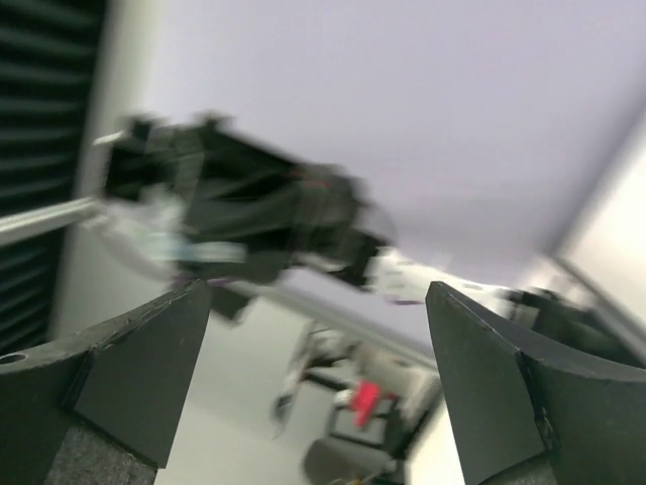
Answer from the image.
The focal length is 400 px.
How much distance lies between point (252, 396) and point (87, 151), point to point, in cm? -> 176.0 centimeters
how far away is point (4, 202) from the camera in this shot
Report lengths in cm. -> 196.4 centimeters
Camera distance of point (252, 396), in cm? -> 249.8 centimeters
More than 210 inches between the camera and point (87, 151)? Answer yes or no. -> no
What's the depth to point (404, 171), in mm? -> 756 millimeters
